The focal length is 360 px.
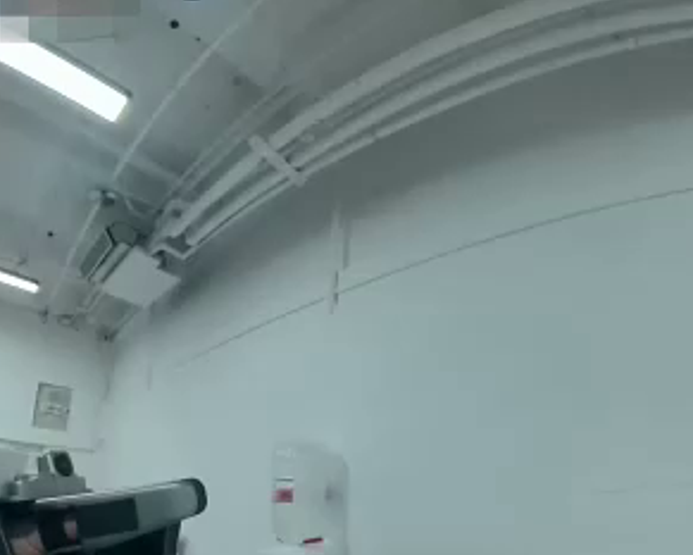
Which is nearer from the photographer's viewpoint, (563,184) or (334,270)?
(563,184)

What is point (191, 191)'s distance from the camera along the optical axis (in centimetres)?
279.7

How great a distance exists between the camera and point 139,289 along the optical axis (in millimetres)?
3380

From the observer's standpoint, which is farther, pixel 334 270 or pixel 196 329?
pixel 196 329

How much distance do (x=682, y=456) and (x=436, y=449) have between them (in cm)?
87.6

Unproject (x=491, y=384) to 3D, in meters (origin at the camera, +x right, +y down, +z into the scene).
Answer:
(0.521, 0.378, 1.195)

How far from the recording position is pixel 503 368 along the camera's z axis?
119.3 cm

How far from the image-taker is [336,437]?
62.44 inches

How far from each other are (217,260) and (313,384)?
1879 millimetres

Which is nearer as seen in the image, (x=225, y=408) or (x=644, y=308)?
(x=644, y=308)

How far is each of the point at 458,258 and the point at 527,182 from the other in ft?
1.544

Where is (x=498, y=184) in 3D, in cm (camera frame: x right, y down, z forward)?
(67.4, -45.9, 161.0)

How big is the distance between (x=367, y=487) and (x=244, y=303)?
1.673m

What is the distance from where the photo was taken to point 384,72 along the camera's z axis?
156.0 centimetres

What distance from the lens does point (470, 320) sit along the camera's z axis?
138.3cm

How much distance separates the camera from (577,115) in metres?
1.513

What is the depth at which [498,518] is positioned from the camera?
0.944 meters

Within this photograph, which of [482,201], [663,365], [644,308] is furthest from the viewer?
[482,201]

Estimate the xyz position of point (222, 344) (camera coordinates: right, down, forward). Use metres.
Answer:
(-0.907, 0.448, 2.660)

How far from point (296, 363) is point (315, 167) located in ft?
3.451

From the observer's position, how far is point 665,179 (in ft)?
3.574

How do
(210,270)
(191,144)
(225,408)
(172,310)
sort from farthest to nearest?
(172,310)
(210,270)
(191,144)
(225,408)

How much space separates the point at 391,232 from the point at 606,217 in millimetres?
1046
